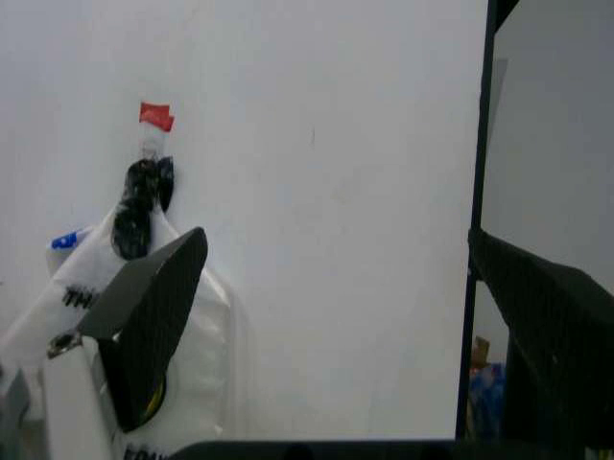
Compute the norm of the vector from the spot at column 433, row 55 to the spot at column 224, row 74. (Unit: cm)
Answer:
32.7 centimeters
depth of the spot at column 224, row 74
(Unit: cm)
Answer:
50.0 centimeters
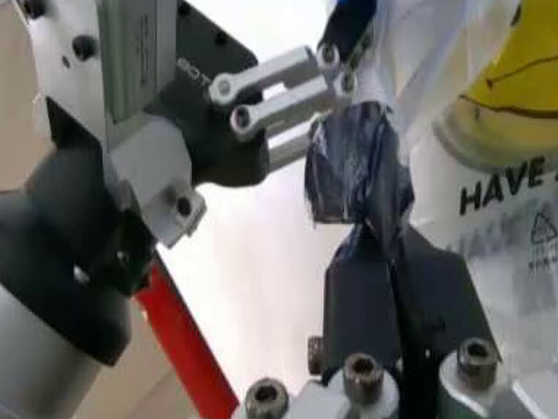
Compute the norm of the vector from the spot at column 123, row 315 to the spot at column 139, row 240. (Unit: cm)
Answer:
2.4 centimeters
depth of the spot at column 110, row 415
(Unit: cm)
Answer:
206.2 centimeters
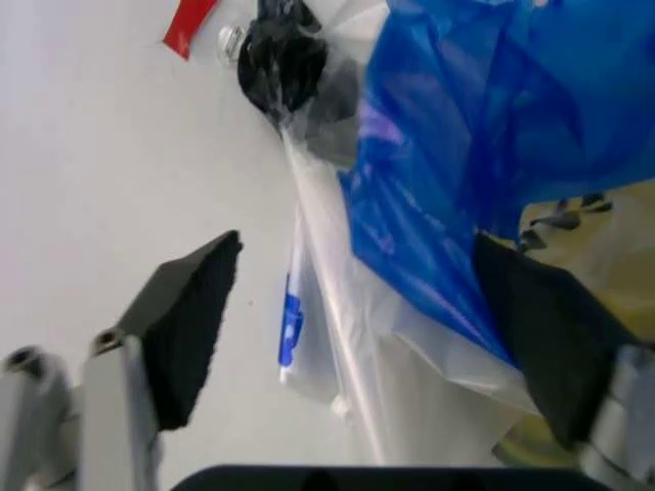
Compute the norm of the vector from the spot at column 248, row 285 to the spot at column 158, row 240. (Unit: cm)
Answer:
8.4 centimeters
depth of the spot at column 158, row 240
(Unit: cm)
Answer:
27.9 centimeters
